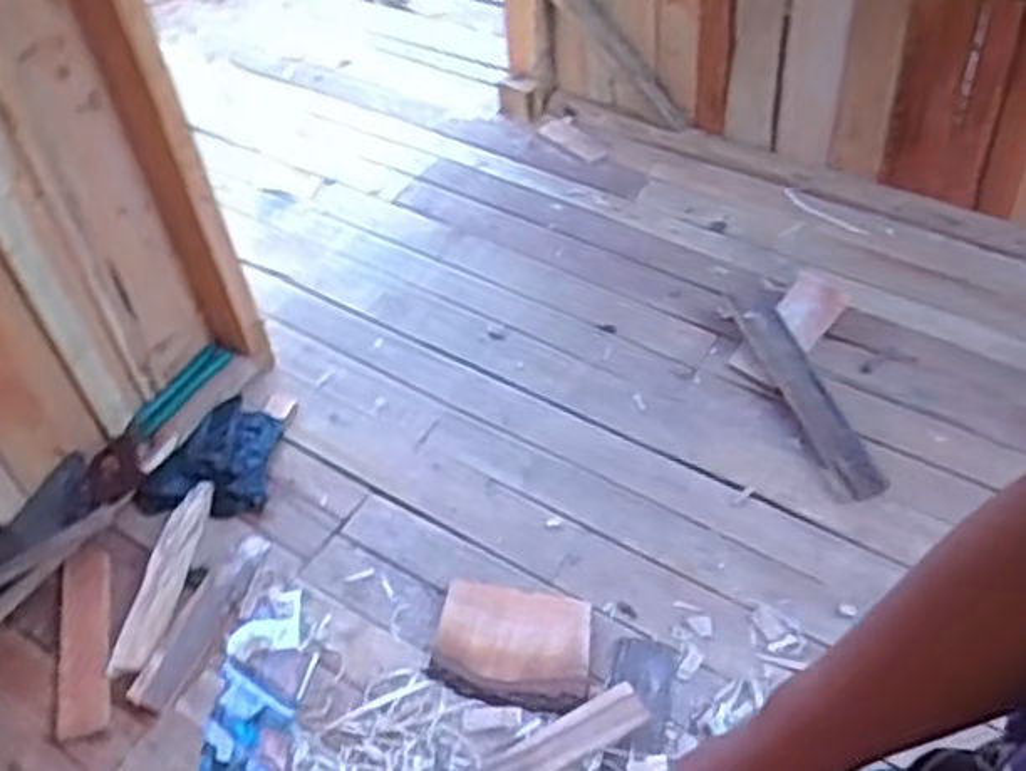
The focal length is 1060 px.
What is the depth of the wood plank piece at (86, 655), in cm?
154.3
